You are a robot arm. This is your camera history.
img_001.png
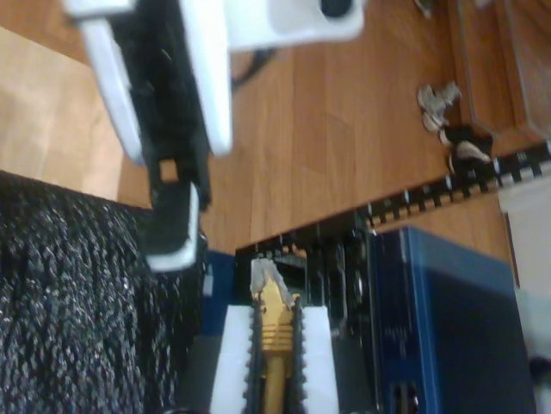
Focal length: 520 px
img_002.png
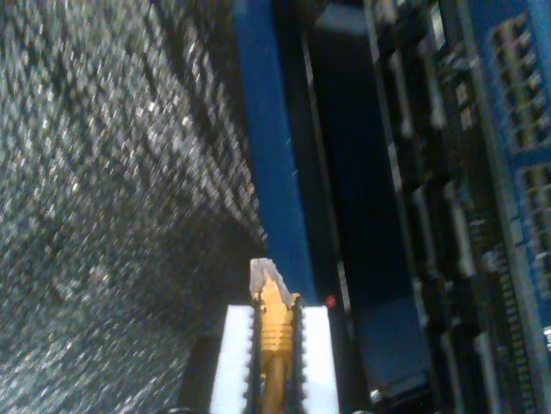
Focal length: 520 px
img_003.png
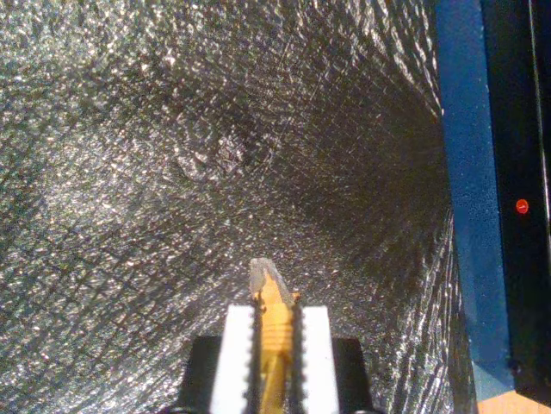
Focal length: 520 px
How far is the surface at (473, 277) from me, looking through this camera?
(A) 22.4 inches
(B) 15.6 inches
(B)
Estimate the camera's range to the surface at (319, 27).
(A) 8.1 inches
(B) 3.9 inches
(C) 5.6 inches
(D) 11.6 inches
(D)
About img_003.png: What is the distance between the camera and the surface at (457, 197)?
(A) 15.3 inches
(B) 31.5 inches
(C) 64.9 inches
(A)
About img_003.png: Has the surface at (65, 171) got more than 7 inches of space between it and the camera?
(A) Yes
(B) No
(A)
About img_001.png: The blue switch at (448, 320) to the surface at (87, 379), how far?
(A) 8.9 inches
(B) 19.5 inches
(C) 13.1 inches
(C)
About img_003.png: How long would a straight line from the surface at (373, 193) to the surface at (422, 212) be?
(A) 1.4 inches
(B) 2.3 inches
(A)
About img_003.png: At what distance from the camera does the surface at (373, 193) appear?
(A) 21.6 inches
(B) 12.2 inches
(B)
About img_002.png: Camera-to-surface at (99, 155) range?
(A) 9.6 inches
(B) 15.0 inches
(B)
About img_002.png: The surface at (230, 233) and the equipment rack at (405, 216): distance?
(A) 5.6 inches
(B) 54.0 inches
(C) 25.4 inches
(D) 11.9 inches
(A)
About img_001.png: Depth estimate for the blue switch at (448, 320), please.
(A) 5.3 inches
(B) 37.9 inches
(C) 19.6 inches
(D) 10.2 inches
(C)
